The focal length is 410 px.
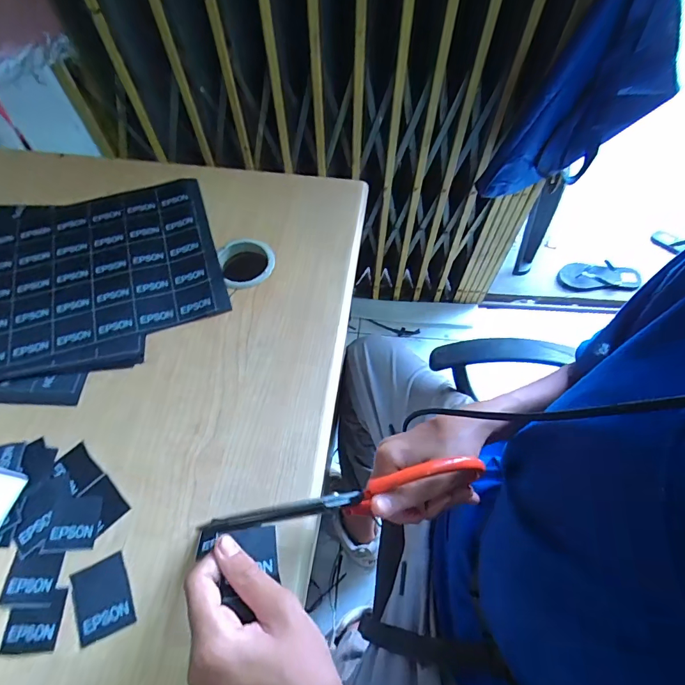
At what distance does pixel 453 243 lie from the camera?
1085 millimetres

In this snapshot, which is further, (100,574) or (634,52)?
(634,52)

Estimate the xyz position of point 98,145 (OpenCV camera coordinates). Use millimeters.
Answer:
(-531, -428, 887)

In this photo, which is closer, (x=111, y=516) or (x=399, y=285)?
(x=111, y=516)

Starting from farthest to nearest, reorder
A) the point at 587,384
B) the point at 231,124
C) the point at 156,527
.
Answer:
the point at 231,124 > the point at 156,527 > the point at 587,384

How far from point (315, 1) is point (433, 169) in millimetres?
368

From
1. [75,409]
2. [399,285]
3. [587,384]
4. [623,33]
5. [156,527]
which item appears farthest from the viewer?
[399,285]

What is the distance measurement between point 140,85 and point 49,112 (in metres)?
0.18

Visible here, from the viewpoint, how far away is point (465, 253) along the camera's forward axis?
1.11 m

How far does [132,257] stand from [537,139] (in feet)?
2.15

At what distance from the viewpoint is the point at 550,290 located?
1387mm

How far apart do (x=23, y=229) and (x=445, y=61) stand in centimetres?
69.5

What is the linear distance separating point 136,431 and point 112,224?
25.5cm

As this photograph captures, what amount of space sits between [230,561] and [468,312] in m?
1.13

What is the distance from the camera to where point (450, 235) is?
105.7cm

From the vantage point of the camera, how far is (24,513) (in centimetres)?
33.0

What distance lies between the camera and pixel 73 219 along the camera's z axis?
47.8cm

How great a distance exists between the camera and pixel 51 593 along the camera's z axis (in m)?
0.30

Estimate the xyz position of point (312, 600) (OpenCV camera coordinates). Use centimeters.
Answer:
(-6.9, 58.9, 93.6)

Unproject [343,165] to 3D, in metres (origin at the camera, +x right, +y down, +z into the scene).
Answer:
(0.002, -0.375, 0.870)

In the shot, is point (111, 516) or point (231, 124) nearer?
point (111, 516)

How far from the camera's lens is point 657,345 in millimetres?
238

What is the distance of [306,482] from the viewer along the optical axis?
0.34m
